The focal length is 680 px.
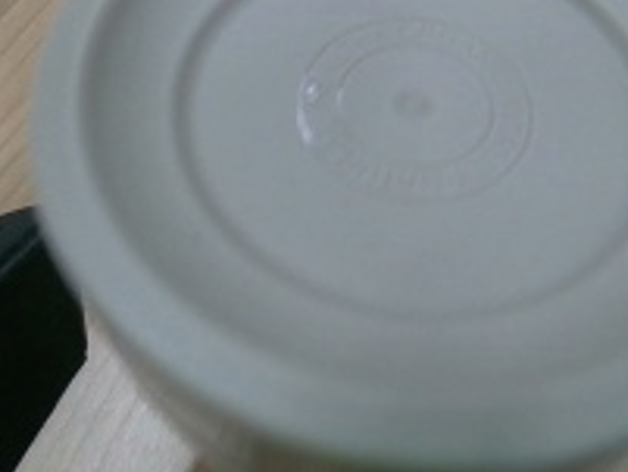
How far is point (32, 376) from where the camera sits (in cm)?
8.0

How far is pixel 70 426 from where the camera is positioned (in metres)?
0.14

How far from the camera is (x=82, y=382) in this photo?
14.3cm

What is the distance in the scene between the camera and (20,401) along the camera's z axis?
0.08 m

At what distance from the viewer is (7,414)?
0.08 meters

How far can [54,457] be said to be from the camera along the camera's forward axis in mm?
136
